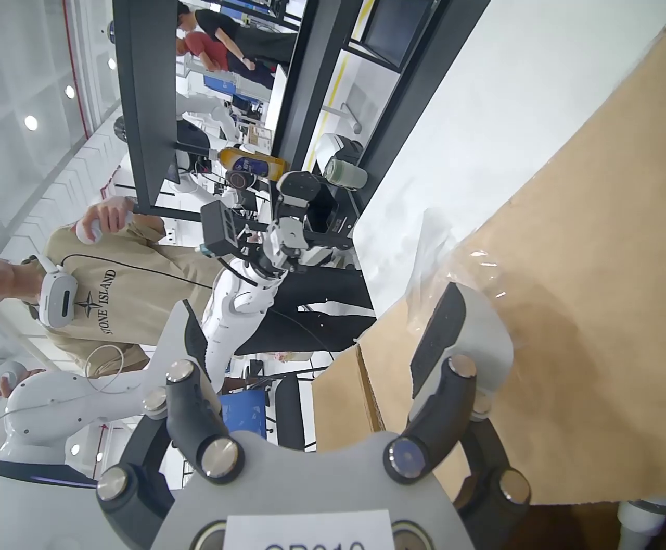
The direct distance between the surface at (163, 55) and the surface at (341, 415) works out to 75 cm.
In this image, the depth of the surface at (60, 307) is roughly 63 cm.
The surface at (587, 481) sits 8 cm from the camera.
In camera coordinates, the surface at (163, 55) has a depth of 50 cm.
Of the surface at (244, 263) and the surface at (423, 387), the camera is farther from the surface at (244, 263).
